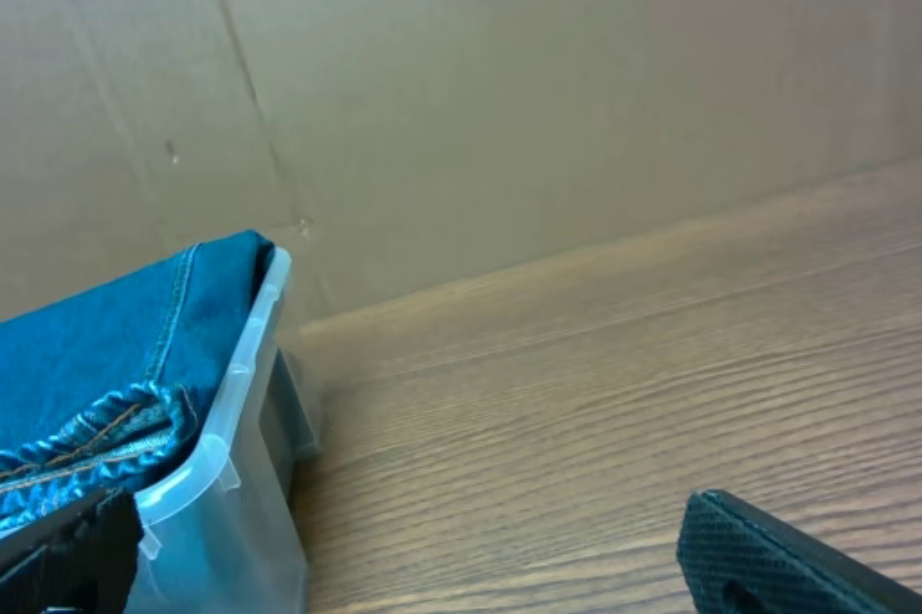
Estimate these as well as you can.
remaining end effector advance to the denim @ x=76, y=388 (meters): 0.204
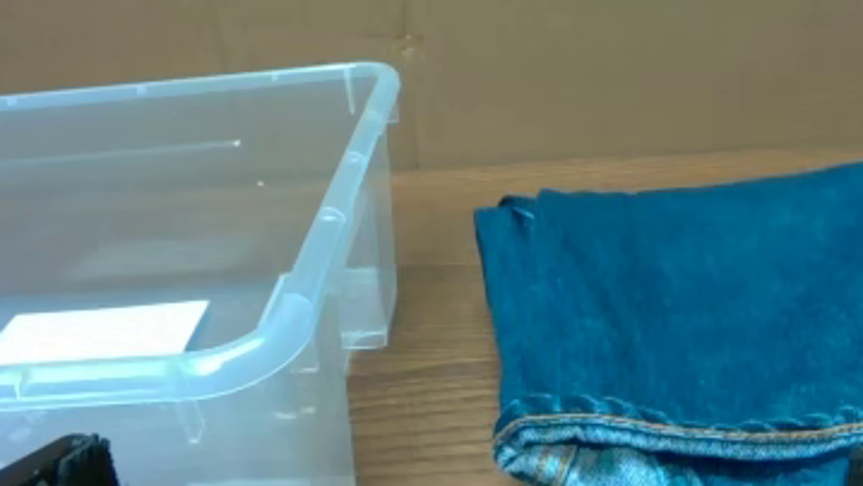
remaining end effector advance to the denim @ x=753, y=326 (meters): 0.212
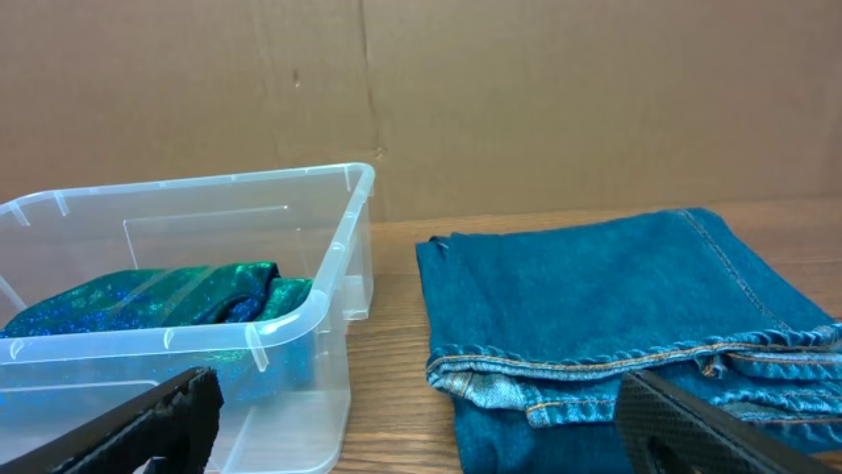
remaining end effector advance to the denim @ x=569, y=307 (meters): 0.211
